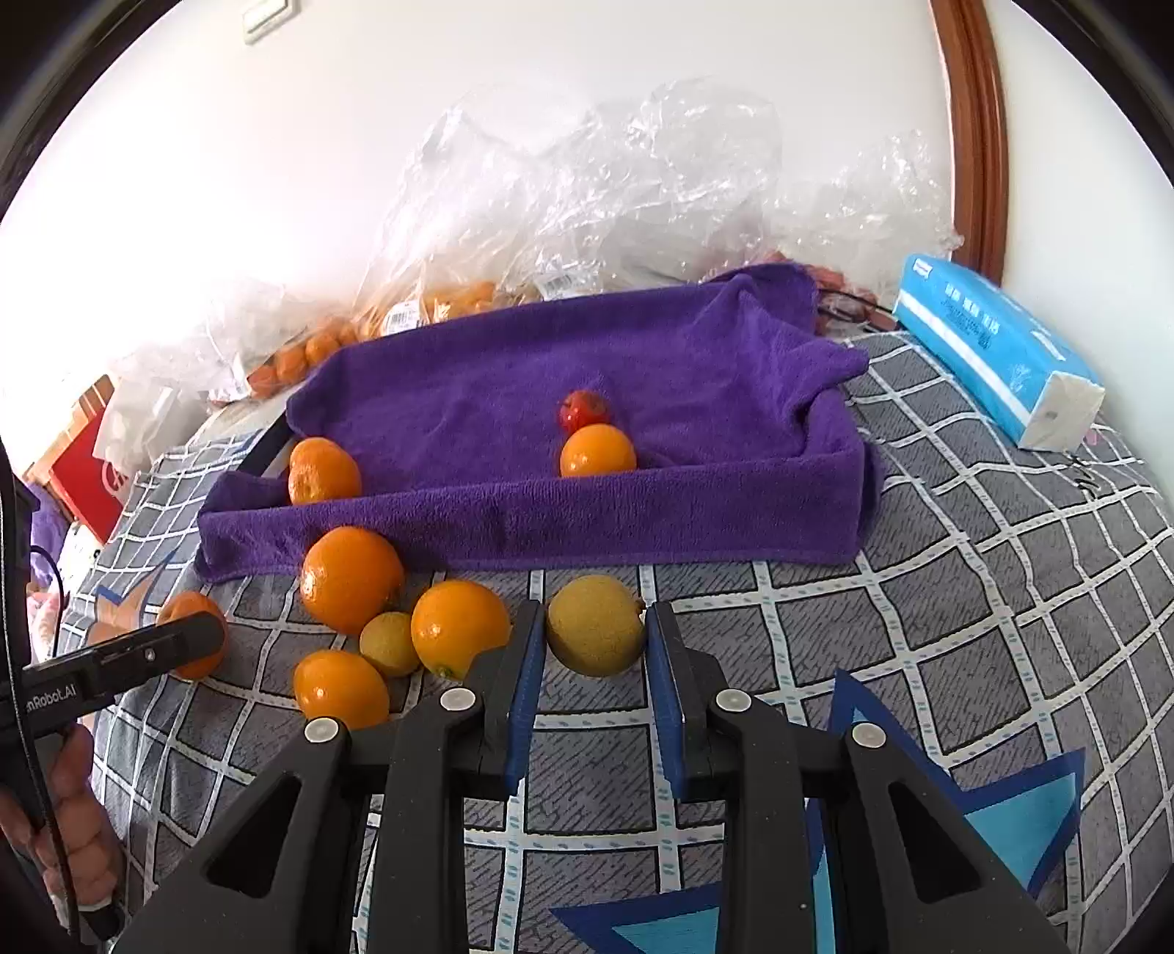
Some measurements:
**Would a 0.4 inches slot accommodate the yellow fruit at pixel <596, 636> widthwise? Yes or no?**
no

**what depth is the purple towel at pixel <660, 367> at**
10.6 inches

